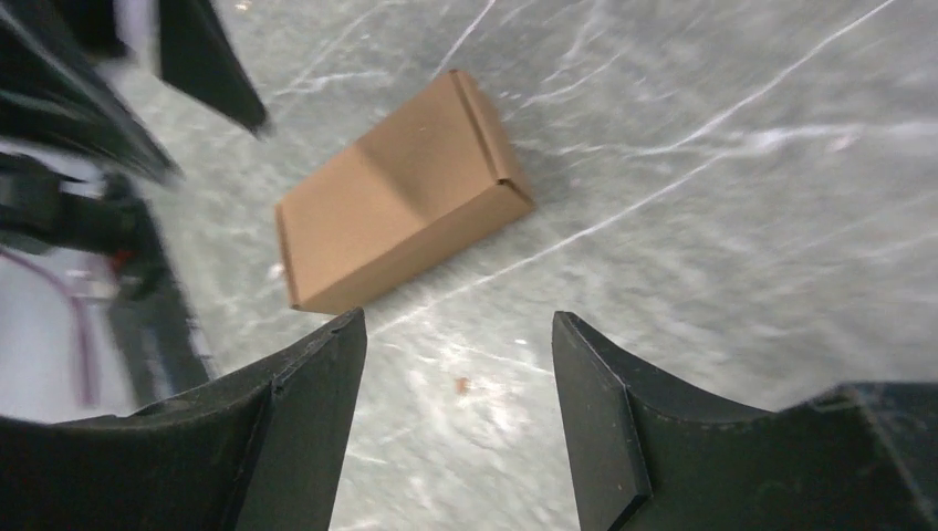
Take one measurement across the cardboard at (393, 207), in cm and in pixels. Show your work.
Real size ≈ 10.3 cm
Edge pixels: (356, 141), (426, 267)
Size in the image = √((426 − 356)² + (267 − 141)²) = 144 px
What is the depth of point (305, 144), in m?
0.45
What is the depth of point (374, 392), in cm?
35.6
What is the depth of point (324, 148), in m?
0.44
